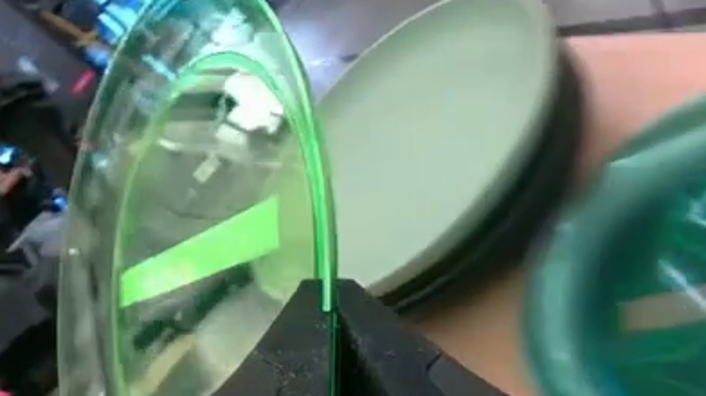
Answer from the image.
Q: Looking at this photo, what's the depth of the point at [634, 62]?
A: 30.9 centimetres.
Q: What is the distance between the camera and the point at [622, 13]?
A: 216.5 centimetres.
Q: The point at [45, 380] vs the point at [575, 87], which is nearer the lens?
A: The point at [575, 87].
